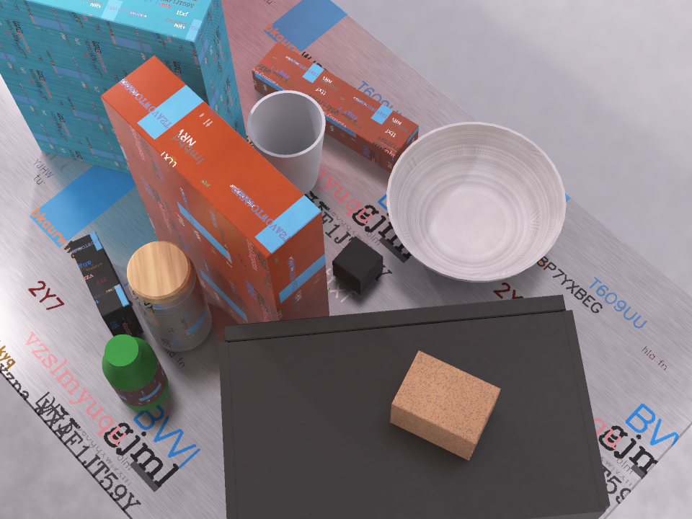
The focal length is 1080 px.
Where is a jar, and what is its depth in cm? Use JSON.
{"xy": [169, 295], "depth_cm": 94.1}
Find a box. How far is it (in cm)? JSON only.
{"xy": [339, 106], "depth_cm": 113.3}
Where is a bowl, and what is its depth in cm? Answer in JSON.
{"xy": [476, 202], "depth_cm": 112.2}
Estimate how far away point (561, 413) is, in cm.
83.4
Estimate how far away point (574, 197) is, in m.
1.731
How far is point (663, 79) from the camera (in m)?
1.357
